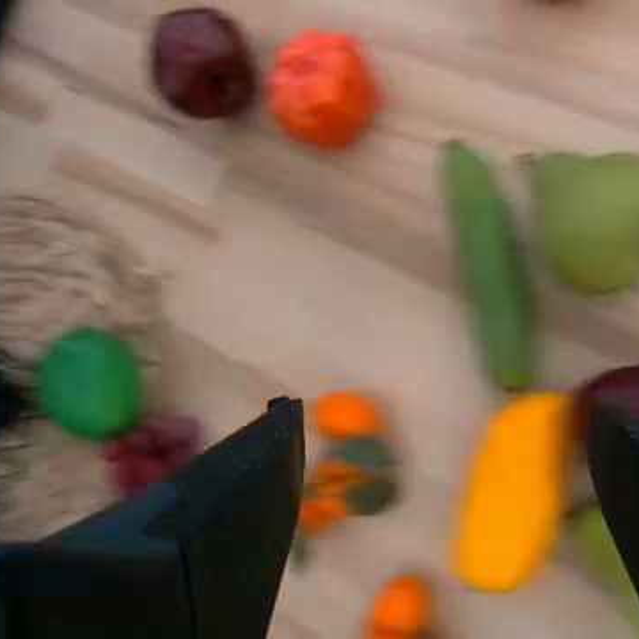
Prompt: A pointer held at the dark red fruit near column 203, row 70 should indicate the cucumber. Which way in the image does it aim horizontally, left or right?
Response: Right.

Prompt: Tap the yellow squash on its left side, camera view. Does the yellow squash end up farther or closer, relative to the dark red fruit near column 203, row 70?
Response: Farther.

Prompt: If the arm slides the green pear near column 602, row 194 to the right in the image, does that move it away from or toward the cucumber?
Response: Away from.

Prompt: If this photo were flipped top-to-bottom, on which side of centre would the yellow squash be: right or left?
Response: Right.

